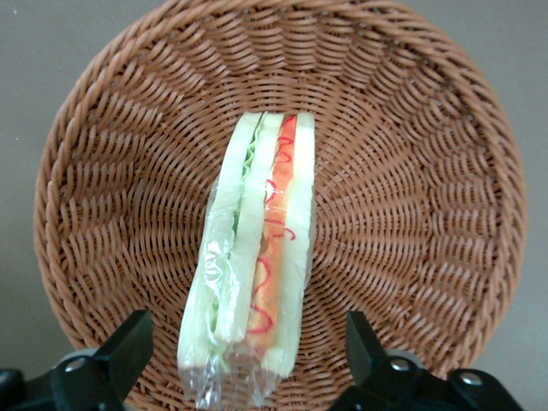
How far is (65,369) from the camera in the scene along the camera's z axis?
10.1 centimetres

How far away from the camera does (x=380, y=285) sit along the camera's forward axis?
247mm

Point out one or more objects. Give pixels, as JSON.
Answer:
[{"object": "film-wrapped sandwich", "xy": [258, 258]}]

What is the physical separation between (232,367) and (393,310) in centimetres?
16.1

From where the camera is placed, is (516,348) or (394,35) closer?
(394,35)

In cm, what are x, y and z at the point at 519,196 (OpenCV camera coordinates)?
(14.3, -0.8, 19.5)

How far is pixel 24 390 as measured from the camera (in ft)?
0.33

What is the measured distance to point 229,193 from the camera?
0.16 meters

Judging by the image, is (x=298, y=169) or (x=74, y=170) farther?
(x=74, y=170)

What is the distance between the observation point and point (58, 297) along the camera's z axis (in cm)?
20.5

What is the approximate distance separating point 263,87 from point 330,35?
0.05 metres

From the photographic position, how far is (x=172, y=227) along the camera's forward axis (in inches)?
9.35

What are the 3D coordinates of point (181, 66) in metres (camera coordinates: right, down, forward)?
(-0.057, -0.087, 0.201)

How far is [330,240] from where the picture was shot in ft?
0.79

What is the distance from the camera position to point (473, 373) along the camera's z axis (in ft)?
0.32

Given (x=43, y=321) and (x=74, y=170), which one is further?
(x=43, y=321)

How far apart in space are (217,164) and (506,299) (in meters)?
0.21
